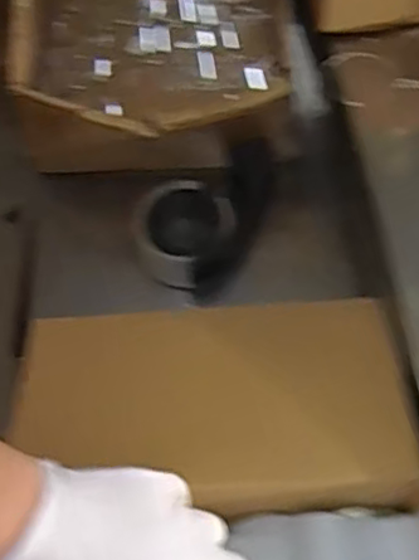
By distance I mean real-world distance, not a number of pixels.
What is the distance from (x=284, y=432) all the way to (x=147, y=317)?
140 millimetres

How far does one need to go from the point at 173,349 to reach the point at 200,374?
29 mm

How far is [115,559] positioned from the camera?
382mm

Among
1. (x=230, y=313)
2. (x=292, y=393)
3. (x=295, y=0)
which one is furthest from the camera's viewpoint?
(x=295, y=0)

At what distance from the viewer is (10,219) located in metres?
1.739

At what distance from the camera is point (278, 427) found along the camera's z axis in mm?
505

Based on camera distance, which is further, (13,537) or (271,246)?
(271,246)

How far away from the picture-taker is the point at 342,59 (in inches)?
24.70

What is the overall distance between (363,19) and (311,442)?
36.5 cm

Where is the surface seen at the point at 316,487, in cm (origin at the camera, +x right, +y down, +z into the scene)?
(6.8, 12.9, 48.1)

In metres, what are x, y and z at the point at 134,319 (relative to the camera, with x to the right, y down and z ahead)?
(-0.059, 0.028, 0.570)

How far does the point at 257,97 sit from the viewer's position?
631mm

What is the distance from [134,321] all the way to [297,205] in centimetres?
32.1

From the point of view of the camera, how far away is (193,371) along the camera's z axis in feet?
1.818

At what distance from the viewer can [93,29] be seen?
840 millimetres

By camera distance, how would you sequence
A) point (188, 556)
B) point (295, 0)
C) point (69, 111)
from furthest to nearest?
point (295, 0) → point (69, 111) → point (188, 556)

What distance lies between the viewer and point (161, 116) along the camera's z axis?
624 mm

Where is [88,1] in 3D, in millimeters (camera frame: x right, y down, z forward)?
(-155, -357, 882)

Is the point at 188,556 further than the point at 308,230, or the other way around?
the point at 308,230

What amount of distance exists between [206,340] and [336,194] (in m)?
0.325

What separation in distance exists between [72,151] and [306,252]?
0.975ft

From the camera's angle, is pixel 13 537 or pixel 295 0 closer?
pixel 13 537

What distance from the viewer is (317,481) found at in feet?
1.570
